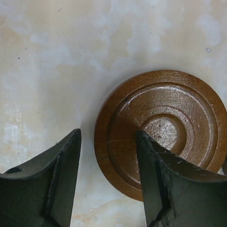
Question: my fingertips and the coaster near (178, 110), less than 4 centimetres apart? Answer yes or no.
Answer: no

